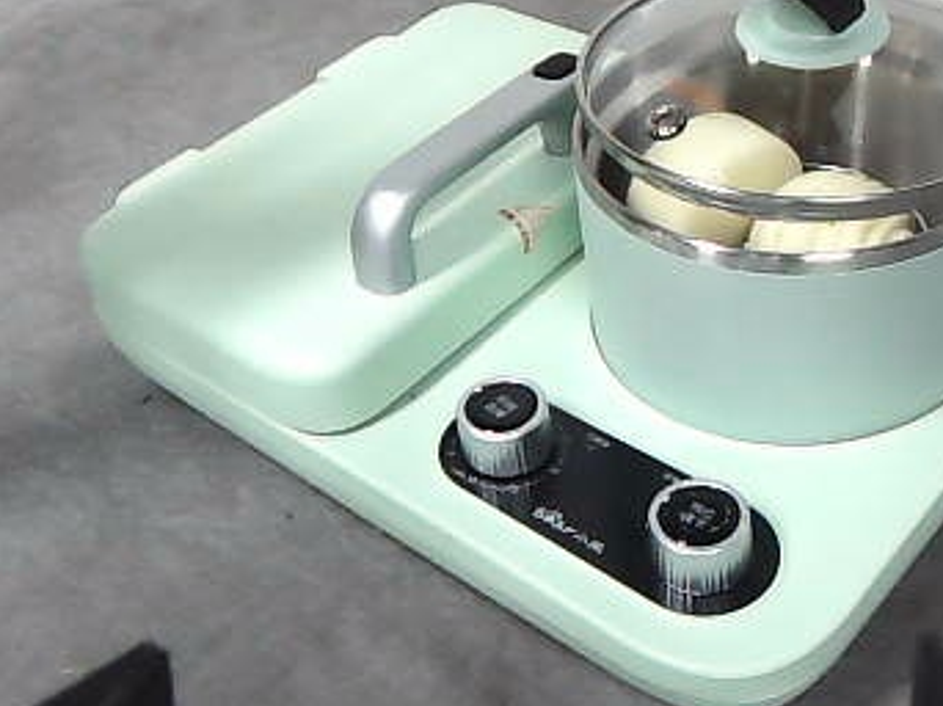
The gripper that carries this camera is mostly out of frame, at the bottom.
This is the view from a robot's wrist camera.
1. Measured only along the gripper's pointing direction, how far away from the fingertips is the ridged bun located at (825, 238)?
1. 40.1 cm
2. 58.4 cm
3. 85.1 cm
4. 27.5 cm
4
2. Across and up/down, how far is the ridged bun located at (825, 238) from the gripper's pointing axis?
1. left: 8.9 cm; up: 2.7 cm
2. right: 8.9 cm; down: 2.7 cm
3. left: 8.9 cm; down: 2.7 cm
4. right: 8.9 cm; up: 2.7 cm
2
